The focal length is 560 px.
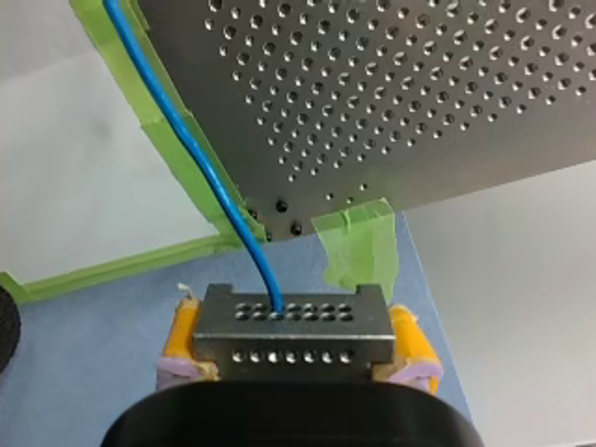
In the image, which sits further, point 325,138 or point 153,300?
point 153,300

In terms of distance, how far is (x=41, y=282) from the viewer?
1.947ft

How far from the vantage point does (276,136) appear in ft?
1.444

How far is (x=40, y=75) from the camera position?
1.368ft

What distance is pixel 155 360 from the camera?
0.691 m

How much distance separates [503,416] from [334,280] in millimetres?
411

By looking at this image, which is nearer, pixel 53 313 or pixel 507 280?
pixel 507 280

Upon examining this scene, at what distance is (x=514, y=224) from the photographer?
1.769 feet

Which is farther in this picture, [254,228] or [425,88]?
[254,228]

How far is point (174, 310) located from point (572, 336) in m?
0.471

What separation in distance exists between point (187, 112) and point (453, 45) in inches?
7.76

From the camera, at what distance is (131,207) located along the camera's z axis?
0.505 metres

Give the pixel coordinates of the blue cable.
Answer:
(190, 140)

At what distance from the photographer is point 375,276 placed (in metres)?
0.486

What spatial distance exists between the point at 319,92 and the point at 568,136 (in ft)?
0.629

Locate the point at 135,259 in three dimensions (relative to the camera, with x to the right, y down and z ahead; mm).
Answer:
(-164, 37, 562)

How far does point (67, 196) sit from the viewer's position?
501 millimetres

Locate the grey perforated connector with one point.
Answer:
(295, 330)

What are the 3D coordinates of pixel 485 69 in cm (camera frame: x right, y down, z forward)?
(13.0, -10.7, 39.8)
